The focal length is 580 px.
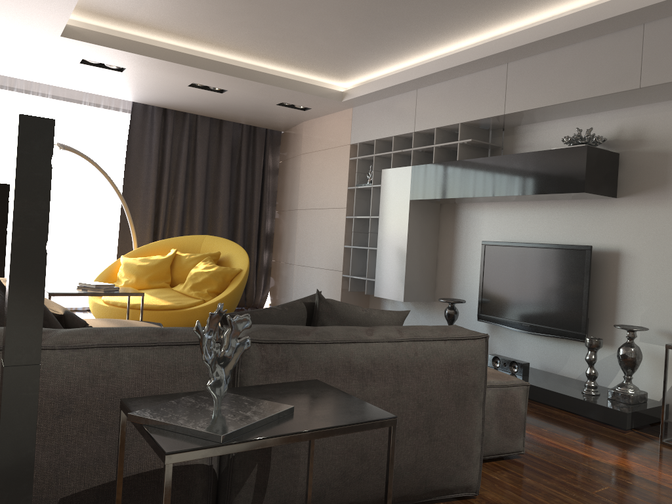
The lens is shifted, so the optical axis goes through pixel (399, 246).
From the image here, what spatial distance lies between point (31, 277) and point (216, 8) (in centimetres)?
348

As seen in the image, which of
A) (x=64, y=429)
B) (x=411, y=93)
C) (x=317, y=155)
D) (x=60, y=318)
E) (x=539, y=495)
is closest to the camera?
(x=64, y=429)

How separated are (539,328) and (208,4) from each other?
11.3ft

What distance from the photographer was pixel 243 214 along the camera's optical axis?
25.7 feet

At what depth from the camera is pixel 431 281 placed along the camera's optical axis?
5.62m

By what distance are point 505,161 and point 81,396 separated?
11.4 ft

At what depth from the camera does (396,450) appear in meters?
2.15

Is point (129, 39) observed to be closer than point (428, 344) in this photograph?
No

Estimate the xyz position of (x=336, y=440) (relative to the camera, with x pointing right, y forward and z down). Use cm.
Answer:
(-22, 204, 68)

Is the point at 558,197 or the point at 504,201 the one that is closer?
the point at 558,197

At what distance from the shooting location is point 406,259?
5.43 meters

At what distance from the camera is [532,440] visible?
317 centimetres

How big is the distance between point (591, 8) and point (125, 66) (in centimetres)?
407

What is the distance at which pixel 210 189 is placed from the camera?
7.64 meters

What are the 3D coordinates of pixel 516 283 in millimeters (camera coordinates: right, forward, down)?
(939, 4651, 297)

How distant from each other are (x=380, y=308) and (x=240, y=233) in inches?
102

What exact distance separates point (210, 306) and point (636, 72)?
3867 mm

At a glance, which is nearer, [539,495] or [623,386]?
[539,495]

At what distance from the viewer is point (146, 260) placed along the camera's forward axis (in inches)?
223

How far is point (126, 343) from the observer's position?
70.5 inches

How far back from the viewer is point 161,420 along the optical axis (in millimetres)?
1341

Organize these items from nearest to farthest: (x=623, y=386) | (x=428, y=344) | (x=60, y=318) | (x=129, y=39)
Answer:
1. (x=428, y=344)
2. (x=60, y=318)
3. (x=623, y=386)
4. (x=129, y=39)

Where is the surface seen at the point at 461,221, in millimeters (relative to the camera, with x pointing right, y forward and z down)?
(582, 5398, -232)
